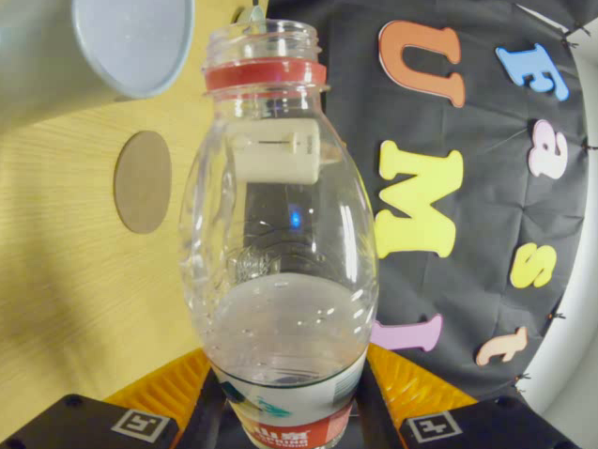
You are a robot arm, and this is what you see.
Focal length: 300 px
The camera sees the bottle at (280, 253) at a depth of 7.7 cm.
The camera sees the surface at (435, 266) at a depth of 77.7 cm.
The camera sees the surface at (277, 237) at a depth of 7.7 cm.
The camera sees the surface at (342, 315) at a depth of 8.4 cm.
